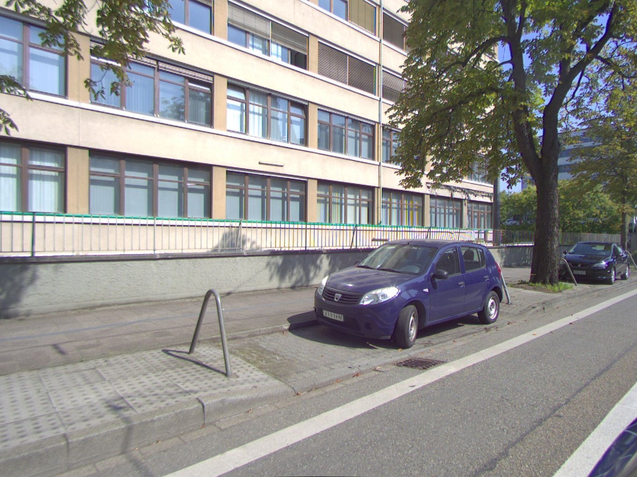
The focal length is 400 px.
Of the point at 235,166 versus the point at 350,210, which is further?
the point at 350,210

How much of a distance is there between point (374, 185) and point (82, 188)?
55.8ft

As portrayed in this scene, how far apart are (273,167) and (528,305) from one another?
14761 mm

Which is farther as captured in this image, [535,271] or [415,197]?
[415,197]

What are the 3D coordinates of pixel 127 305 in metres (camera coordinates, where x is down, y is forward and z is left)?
(1.22, 7.48, 3.61)

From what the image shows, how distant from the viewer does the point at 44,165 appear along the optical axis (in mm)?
14373

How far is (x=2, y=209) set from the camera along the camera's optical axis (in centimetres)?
1369

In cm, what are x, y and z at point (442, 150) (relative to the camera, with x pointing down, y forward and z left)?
(-295, 1366, -432)

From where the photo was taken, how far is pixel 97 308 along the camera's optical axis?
7.19 meters

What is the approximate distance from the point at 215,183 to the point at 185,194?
1537mm

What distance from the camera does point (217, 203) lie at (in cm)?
1874

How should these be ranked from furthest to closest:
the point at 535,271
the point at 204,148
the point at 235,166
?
1. the point at 235,166
2. the point at 204,148
3. the point at 535,271

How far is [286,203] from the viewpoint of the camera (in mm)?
21971

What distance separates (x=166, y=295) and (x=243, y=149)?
495 inches

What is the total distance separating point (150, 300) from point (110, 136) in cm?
1038

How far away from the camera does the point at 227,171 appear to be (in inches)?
771

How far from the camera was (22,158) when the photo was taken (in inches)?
550

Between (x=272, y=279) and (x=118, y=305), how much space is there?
3.56 m

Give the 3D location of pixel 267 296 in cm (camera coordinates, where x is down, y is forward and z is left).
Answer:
(124, 881, 114)

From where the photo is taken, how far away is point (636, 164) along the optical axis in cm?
1851

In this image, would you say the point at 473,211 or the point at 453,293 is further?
the point at 473,211

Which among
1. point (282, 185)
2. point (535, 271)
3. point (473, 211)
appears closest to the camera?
point (535, 271)

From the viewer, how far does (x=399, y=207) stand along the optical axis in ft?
93.7
